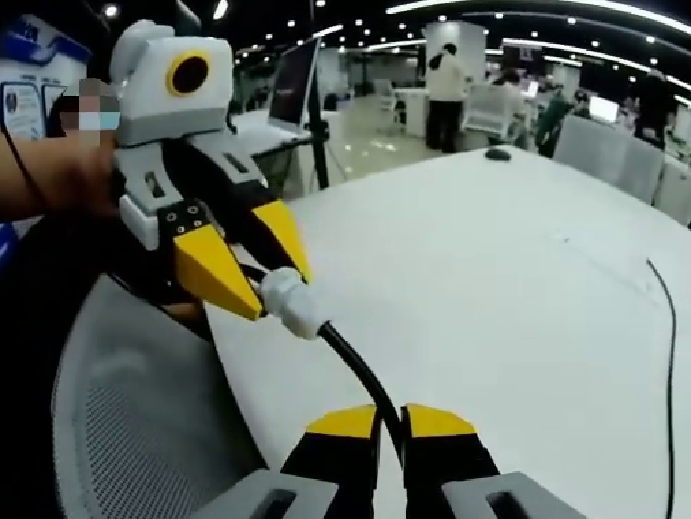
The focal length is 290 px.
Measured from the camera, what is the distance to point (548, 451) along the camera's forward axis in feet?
0.585

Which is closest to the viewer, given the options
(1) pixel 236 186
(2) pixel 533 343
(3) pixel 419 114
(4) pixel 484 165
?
(1) pixel 236 186

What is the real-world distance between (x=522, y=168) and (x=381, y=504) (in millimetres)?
966

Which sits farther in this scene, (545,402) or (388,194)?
(388,194)

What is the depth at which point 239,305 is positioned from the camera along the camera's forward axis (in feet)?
0.386

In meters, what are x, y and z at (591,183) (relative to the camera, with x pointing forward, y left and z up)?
(0.693, -0.825, 0.270)

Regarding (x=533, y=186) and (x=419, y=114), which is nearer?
(x=533, y=186)

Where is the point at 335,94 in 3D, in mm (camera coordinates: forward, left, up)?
(4774, 266, 3057)

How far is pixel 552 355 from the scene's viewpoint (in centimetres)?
26.5

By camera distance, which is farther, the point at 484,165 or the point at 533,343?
the point at 484,165

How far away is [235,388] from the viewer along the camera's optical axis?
0.291 m

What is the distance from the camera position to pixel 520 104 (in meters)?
2.380

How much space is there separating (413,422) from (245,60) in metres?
6.552

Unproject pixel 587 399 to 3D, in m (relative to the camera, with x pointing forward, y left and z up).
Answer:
(0.205, -0.261, -0.155)

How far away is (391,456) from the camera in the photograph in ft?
0.705

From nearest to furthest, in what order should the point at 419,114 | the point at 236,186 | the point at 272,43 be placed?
the point at 236,186 < the point at 419,114 < the point at 272,43

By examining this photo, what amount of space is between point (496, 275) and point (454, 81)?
10.763ft

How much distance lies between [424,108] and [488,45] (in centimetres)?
316.2

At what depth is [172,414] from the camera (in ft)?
0.736

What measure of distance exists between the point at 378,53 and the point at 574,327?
20.846 feet

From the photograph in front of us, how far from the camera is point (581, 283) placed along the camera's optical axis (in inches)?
13.80

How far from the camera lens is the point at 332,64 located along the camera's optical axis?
4.847 metres

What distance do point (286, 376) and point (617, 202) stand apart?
3.228 ft
